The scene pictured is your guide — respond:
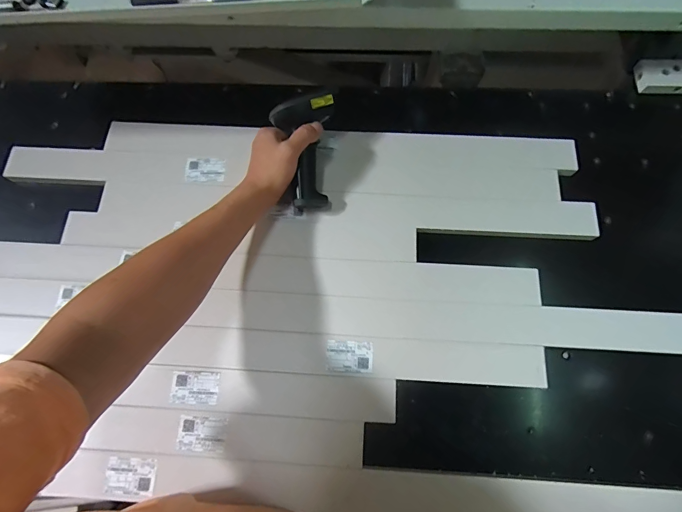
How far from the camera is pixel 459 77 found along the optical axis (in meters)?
0.845

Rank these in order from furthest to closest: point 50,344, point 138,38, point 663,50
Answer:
point 138,38
point 663,50
point 50,344

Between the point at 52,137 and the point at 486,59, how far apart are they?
0.922 meters

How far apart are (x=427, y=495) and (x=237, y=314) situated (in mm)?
309

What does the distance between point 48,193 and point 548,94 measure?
79.8cm

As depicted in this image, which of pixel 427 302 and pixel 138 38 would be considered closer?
pixel 427 302

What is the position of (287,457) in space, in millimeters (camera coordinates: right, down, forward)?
(-63, 237, 436)

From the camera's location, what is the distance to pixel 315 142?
489mm

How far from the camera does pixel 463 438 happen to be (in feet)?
1.464

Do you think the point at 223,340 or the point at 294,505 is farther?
the point at 223,340

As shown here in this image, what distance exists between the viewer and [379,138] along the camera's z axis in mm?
549

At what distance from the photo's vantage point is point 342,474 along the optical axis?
43.2 centimetres

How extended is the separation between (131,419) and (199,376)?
92 millimetres

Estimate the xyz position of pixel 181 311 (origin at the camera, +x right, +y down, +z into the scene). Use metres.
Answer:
(-0.158, 0.055, 0.368)

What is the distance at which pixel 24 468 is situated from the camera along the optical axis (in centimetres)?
23.0

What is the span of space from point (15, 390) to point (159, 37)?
84.0cm

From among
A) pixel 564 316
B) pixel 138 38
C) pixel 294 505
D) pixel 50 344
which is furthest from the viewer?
pixel 138 38

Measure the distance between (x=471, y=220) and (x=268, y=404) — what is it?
1.233 ft

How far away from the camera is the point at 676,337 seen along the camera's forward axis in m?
0.465

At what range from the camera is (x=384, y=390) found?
45.7 cm

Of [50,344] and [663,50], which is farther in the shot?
[663,50]

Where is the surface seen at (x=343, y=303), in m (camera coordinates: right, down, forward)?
(0.004, 0.063, 0.492)

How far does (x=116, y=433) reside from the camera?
1.473ft
